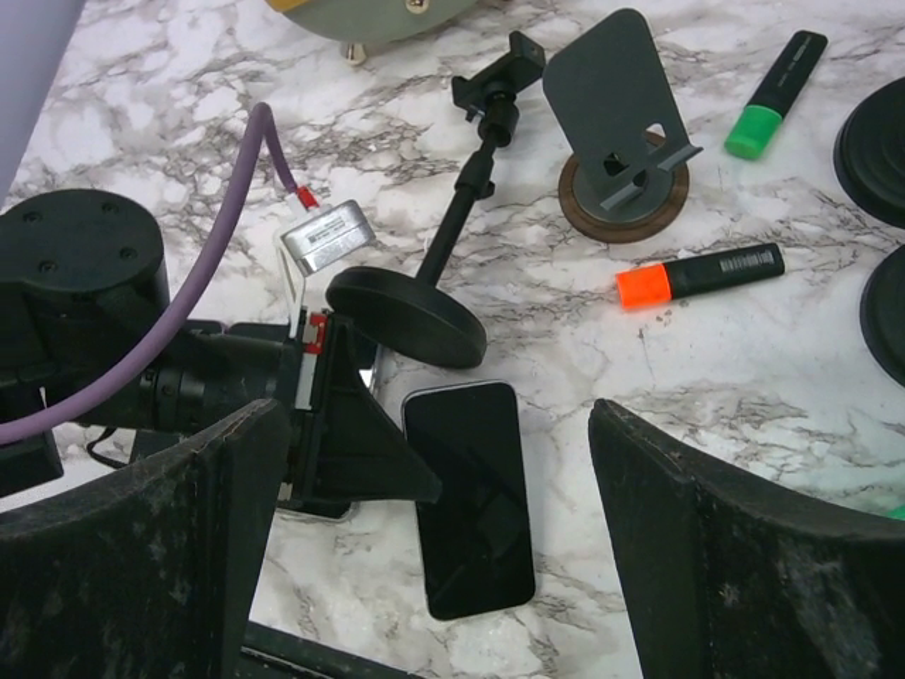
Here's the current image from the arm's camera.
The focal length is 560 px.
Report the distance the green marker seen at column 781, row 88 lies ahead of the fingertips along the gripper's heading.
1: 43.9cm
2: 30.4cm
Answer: 2
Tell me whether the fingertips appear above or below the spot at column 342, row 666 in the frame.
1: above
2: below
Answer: 1
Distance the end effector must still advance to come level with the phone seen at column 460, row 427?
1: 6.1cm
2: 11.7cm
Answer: 2
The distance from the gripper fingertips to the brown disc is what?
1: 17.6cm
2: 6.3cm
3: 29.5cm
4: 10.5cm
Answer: 3
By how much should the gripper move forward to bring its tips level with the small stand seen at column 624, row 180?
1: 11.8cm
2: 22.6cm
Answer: 2
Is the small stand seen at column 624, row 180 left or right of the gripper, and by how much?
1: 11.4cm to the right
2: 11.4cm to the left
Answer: 1
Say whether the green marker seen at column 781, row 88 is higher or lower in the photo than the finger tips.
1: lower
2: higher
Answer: 2
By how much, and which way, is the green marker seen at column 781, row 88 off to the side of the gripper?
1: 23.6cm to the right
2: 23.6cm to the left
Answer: 1
